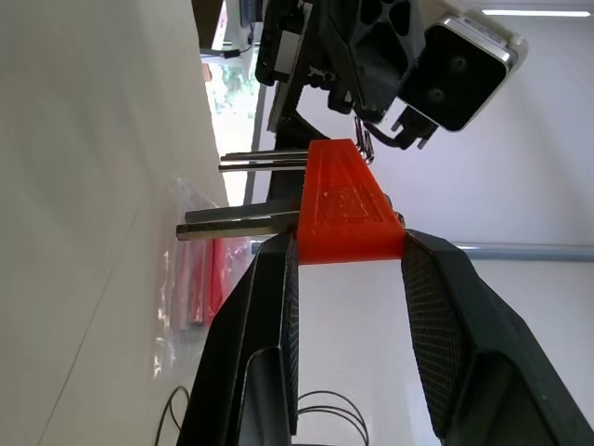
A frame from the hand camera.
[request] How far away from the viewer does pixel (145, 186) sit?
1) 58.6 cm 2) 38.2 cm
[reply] 2)
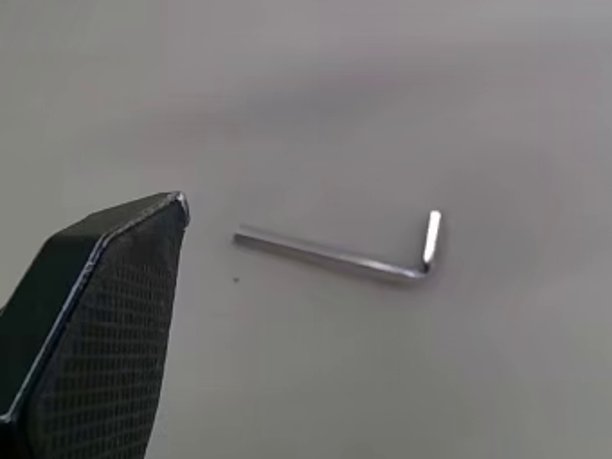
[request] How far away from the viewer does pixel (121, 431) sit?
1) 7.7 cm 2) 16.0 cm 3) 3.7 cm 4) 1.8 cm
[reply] 1)
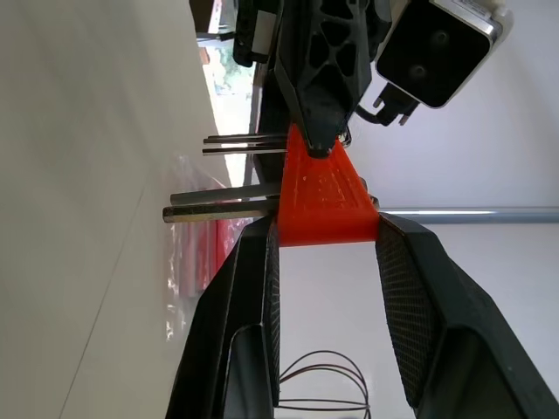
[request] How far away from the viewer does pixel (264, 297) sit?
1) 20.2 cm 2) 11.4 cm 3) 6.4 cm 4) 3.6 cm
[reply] 3)
